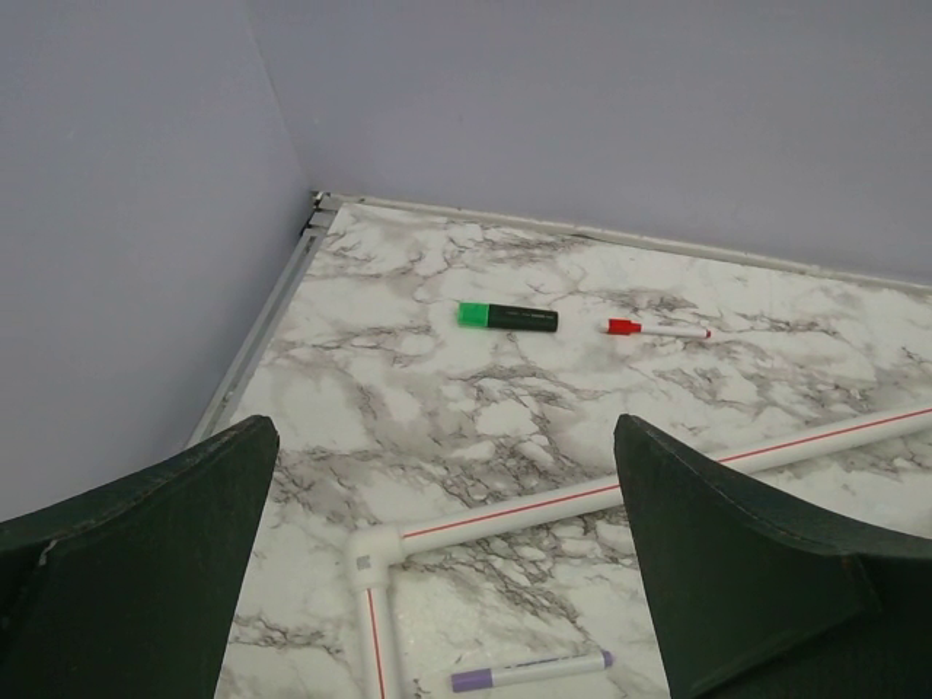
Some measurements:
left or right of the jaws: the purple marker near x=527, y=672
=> Right
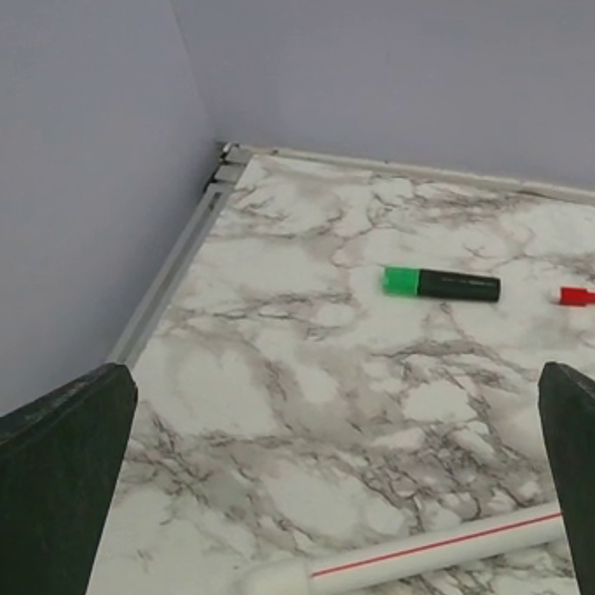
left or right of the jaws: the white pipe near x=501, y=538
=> Right
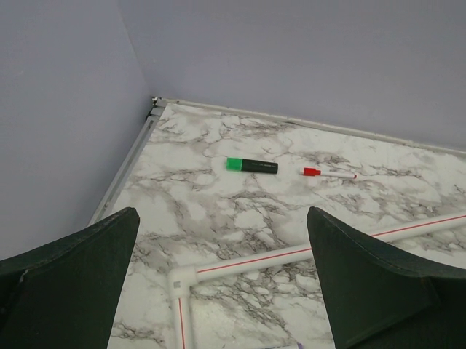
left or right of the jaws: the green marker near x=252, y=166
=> Right
